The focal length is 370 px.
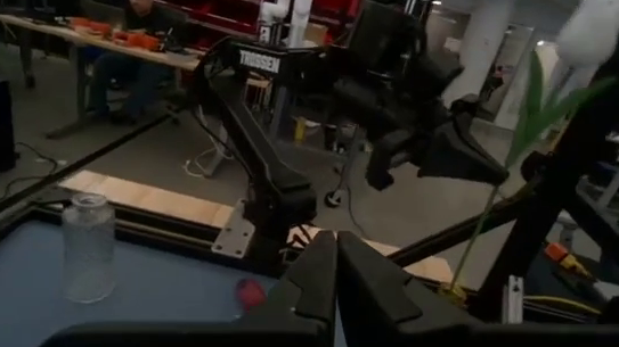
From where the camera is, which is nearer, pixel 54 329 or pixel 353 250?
pixel 353 250

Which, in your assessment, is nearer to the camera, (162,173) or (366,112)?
(366,112)

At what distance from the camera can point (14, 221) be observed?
52.8cm

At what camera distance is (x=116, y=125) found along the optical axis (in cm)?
318.7

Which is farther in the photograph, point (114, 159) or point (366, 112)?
point (114, 159)

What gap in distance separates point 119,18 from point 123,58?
46.3 cm

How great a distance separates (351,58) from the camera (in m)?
0.419

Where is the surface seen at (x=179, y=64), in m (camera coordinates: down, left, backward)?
(-0.722, 0.859, -2.452)

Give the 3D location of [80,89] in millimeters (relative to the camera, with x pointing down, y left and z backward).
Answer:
(-683, 1859, -2981)

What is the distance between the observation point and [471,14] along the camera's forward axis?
15.494 feet

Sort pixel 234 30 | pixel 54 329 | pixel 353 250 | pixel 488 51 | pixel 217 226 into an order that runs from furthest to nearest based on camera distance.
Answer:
pixel 488 51 → pixel 234 30 → pixel 217 226 → pixel 54 329 → pixel 353 250

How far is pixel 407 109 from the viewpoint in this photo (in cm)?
38.5

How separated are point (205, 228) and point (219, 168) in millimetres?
2324

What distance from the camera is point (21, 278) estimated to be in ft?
1.492

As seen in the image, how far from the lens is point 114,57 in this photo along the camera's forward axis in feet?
10.104

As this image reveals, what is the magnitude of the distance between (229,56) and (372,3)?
259 mm

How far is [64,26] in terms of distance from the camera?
258.2cm

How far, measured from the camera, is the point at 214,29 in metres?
3.578

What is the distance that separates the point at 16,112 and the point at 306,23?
8.001 ft

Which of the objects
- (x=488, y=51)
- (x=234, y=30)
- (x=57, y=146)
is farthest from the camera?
(x=488, y=51)

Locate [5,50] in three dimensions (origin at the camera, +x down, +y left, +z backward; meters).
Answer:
(-1.307, 3.235, -3.906)

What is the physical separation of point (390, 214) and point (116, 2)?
106.29 inches

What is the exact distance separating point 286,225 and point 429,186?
11.030 feet
